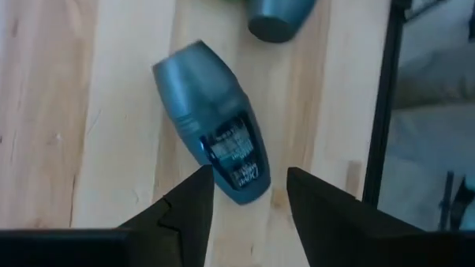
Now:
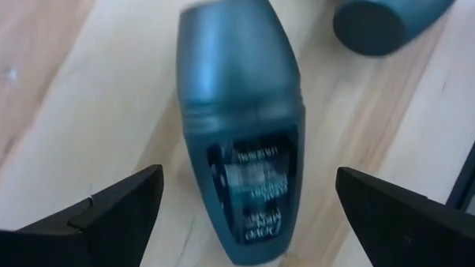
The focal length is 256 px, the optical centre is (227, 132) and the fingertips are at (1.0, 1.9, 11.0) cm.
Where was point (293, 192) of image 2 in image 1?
[258, 147]
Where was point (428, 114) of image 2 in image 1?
[341, 62]
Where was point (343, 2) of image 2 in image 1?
[250, 16]
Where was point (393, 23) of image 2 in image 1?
[283, 25]
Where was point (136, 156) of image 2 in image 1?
[153, 163]
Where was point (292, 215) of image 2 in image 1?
[263, 161]
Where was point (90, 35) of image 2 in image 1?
[96, 95]
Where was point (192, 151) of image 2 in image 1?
[189, 146]
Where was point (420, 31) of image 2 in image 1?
[301, 22]
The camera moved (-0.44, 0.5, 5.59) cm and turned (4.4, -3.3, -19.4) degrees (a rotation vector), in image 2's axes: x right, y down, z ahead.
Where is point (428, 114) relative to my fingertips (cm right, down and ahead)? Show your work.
Same point in image 1: (341, 62)
Lens distortion: small
With the camera's turn undone = (341, 62) rotated by (-4.4, 3.3, 19.4) degrees = (371, 125)
Shift in x = 371 − 428 = -57 px
Pixels from centre = 371 − 227 = 144 px
Depth = (focal length × move right − pixels from centre × move ahead) / shift = (256 × (-0.44) − 144 × 5.59) / (-57) = (-112.64 − 804.96) / (-57) = -917.6 / (-57) = 16.1 cm
Right of the camera ≈ 12.8 cm
Down from the camera ≈ -1.1 cm
Offset = (right, down, depth) − fingertips = (12.8, -1.1, 16.1) − (1.0, 1.9, 11.0) = (11.8, -3.0, 5.1) cm
Between the fingers? no
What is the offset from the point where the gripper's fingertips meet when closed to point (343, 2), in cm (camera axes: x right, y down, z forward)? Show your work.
Same point in image 1: (250, 16)
Lens distortion: small
With the camera's turn undone = (250, 16) rotated by (-4.4, 3.3, 19.4) degrees = (297, 54)
Shift in y = 54 − 2 = 52 px
Pixels from centre = 54 − 132 = -78 px
Depth = (focal length × move down − pixels from centre × move ahead) / shift = (256 × 0.5 − (-78) × 5.59) / 52 = (128 − (-436.02)) / 52 = 564.02 / 52 = 10.8 cm
Right of the camera = (x − centre x) × depth / focal length = (343 − 227) × 10.8 / 256 = 4.9 cm
Down from the camera = (y − centre y) × depth / focal length = (2 − 132) × 10.8 / 256 = -5.5 cm
Offset = (right, down, depth) − fingertips = (4.9, -5.5, 10.8) − (1.0, 1.9, 11.0) = (3.9, -7.4, -0.2) cm
Between the fingers? no
